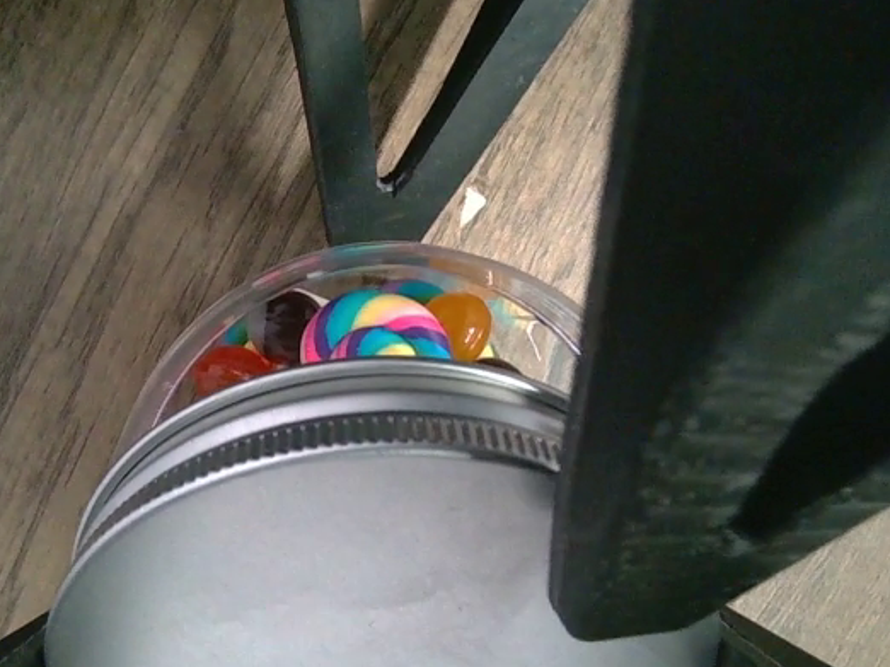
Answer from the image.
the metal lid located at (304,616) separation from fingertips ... 3 centimeters
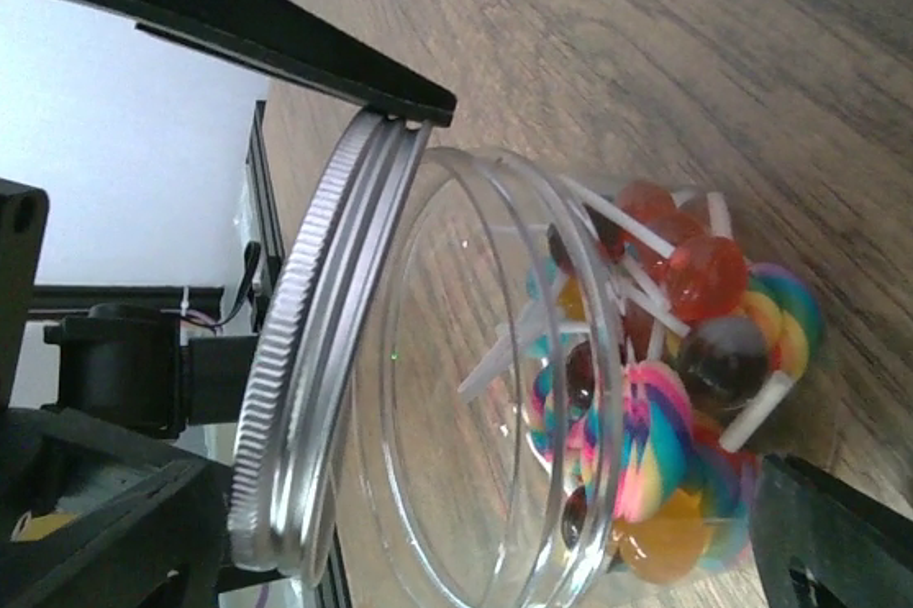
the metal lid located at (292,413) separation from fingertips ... 3 centimeters
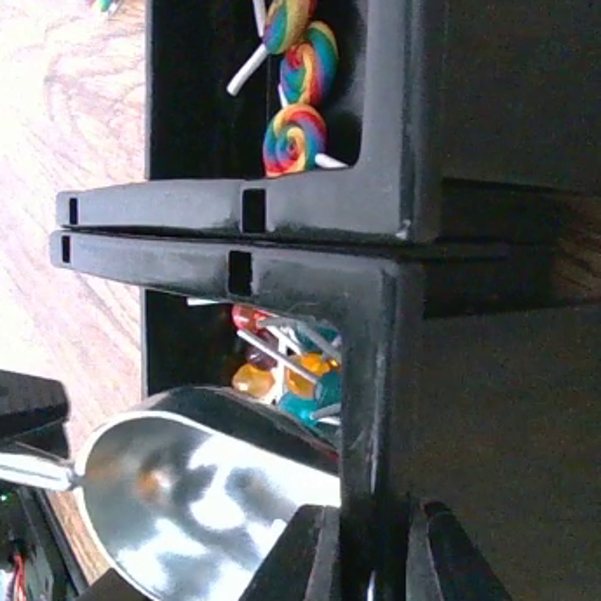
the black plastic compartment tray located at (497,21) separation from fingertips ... 8 centimeters
